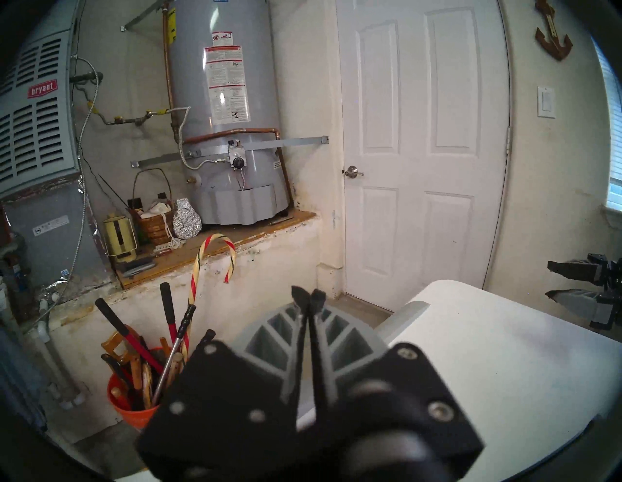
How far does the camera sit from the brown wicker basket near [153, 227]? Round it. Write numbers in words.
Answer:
One hundred ten centimetres.
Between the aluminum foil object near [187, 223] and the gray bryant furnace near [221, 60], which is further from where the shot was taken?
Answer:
The aluminum foil object.
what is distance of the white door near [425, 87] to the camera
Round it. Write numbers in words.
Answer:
Ninety-four centimetres.
